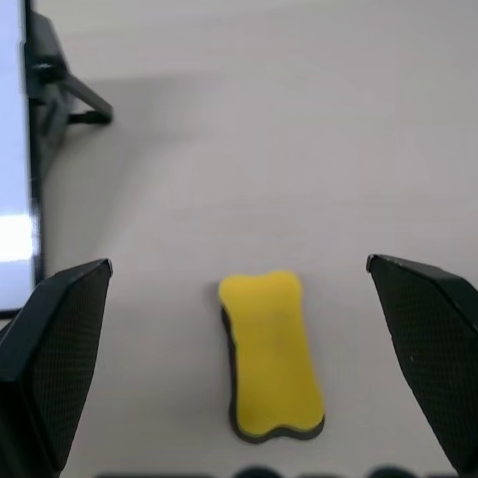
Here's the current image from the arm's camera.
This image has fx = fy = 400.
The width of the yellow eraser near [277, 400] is 3.4 centimetres.
